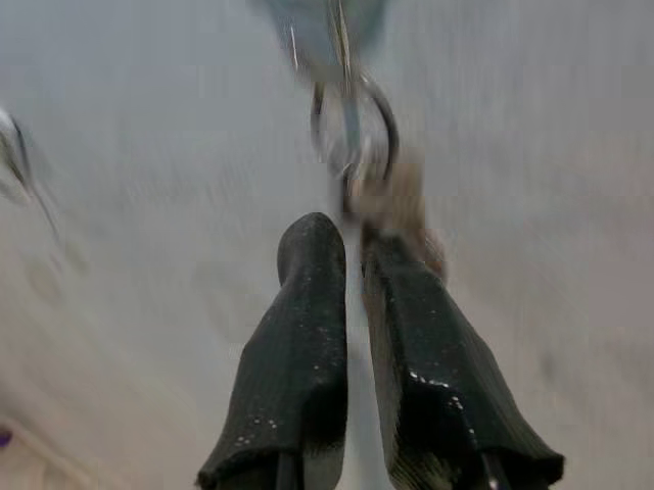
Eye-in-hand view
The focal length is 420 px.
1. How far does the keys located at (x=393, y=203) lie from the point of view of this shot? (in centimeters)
12.1
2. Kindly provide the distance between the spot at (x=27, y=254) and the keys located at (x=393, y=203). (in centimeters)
33.3
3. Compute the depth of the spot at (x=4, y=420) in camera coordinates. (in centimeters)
103.7
